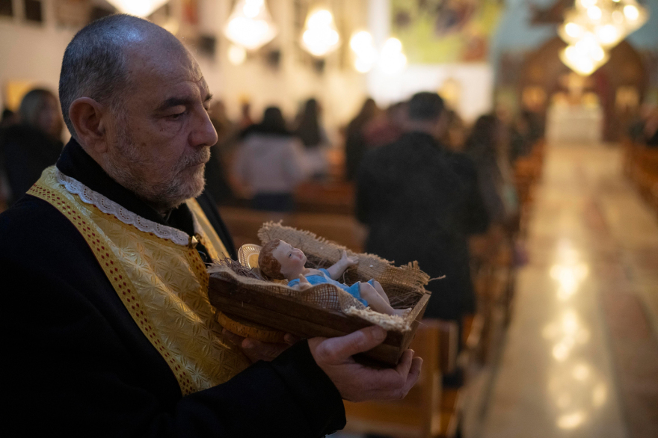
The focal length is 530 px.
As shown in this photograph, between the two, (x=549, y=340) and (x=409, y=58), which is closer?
(x=549, y=340)

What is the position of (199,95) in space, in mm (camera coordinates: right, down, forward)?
(-288, -274, 1180)

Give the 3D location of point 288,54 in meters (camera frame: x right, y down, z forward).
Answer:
(-1.03, -4.26, 13.76)

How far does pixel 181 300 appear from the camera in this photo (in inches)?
47.7

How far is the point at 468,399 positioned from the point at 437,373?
151 cm

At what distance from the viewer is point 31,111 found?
11.5 ft

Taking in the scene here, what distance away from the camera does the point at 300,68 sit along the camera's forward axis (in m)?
14.6

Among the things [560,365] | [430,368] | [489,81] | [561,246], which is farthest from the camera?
[489,81]

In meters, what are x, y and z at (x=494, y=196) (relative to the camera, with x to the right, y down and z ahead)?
(0.93, -0.13, 3.00)

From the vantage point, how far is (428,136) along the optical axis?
2646 millimetres

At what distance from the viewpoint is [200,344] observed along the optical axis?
118 centimetres

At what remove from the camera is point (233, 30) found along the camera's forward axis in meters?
7.45

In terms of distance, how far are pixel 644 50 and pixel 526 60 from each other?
14.8 feet

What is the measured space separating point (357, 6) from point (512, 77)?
707 centimetres

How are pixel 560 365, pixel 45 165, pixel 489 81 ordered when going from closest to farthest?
pixel 45 165 → pixel 560 365 → pixel 489 81

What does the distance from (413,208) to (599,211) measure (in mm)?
8797

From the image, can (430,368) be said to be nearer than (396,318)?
No

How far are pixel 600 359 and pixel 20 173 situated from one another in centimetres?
449

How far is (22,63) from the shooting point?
18.7 feet

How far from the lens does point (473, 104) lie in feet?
67.4

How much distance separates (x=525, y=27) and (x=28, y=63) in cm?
2026

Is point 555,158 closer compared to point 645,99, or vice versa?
point 555,158

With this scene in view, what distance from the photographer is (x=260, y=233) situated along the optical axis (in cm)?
127
